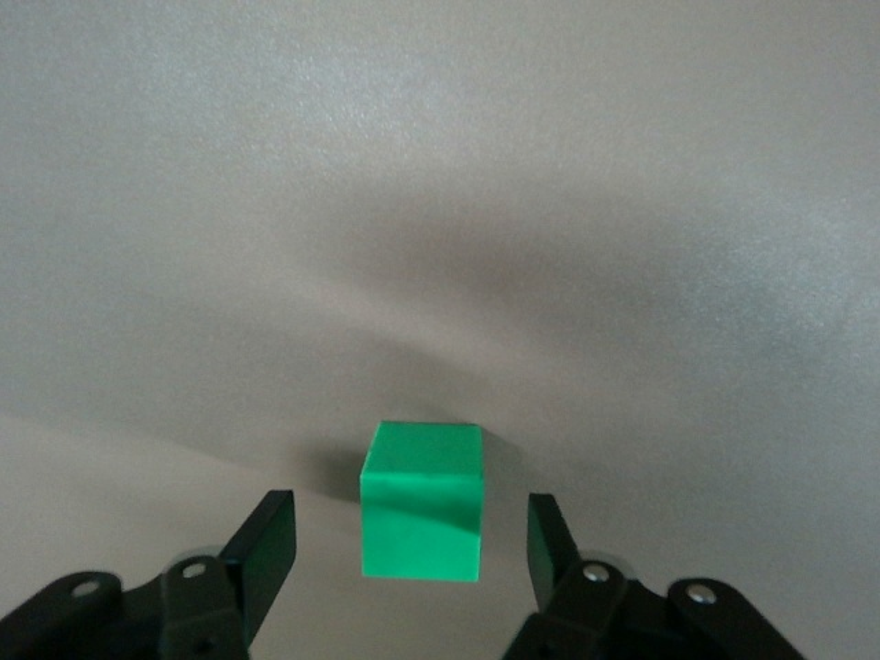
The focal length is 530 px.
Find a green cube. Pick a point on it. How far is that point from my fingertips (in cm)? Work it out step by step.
Where the fingertips would meet: at (410, 537), depth ≈ 16.4 cm
Green cube: at (422, 498), depth ≈ 13.8 cm
Forward = object depth - fingertip depth = 13.8 - 16.4 = -2.6 cm
Right of the fingertips ≈ 0.5 cm
Down from the fingertips ≈ -2.0 cm
Distance = √(forward² + right² + down²) = √((-2.6)² + 0.5² + (-2.0)²) = 3.3 cm
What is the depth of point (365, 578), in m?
0.19
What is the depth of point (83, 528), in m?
0.19
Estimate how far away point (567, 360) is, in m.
0.16
